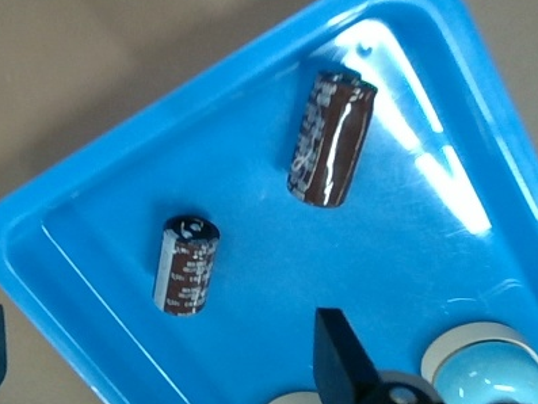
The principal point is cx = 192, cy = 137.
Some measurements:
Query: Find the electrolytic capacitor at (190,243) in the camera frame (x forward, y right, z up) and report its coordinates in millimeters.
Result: (264, -1, -53)
